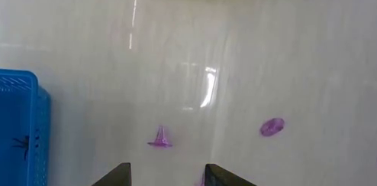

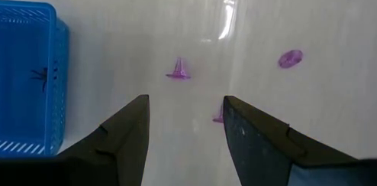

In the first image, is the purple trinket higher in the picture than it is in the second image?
No
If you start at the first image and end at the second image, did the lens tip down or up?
Down
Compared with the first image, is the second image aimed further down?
Yes
